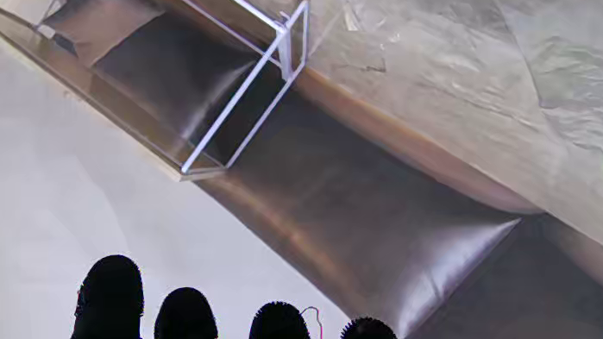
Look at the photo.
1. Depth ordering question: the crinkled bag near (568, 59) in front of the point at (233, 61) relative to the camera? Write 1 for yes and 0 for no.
1
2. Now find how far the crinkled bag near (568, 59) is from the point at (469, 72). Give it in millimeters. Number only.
87
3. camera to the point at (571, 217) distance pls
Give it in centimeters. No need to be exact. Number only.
51
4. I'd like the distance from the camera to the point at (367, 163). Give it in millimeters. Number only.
610
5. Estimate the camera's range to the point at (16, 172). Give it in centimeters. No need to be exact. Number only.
74
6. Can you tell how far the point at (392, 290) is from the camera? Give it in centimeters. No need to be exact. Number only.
55
